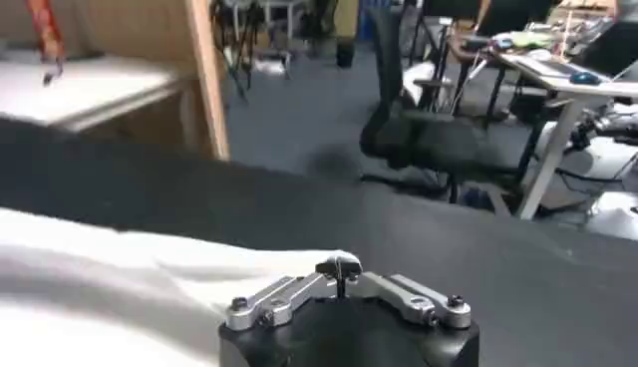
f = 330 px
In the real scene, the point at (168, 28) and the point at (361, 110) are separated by 2.37 m, point to point.
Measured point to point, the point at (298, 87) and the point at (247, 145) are 1.69 m apart.
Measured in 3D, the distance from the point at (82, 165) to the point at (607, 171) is 3.01 m.
